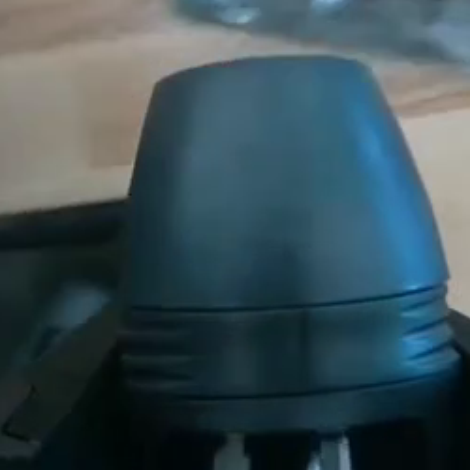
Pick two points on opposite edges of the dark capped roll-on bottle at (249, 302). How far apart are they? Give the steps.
Actual span ~ 4.2 cm
Opposite edges: (123, 302), (444, 302)
Span in pixels = 444 - 123 = 321 px
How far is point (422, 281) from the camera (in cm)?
7.8
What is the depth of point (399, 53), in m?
0.221
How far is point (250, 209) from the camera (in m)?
0.075
